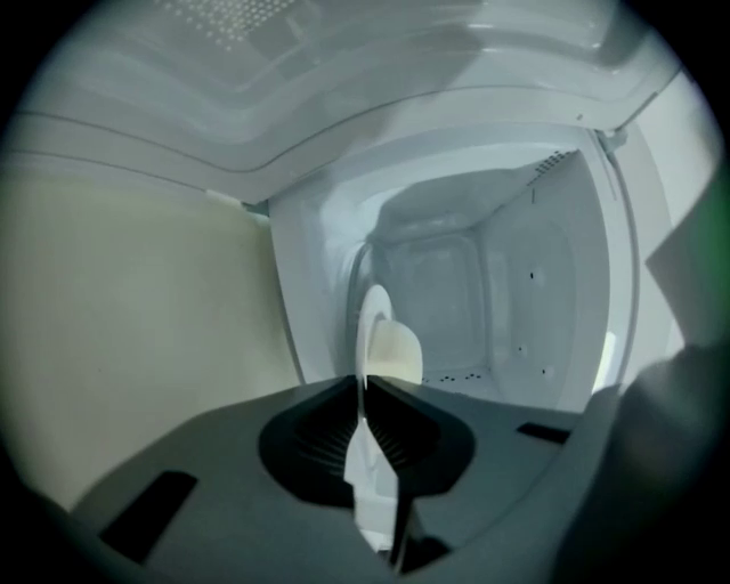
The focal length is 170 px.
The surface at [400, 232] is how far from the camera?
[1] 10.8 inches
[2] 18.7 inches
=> 1
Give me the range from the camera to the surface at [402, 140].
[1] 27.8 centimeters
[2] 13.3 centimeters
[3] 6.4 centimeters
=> 3
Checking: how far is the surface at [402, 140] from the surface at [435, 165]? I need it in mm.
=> 24 millimeters.
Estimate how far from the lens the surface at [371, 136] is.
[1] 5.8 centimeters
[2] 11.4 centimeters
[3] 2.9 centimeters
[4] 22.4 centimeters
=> 1
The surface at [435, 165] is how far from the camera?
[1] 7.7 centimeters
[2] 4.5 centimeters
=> 1
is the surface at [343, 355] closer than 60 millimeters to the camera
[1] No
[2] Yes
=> 1
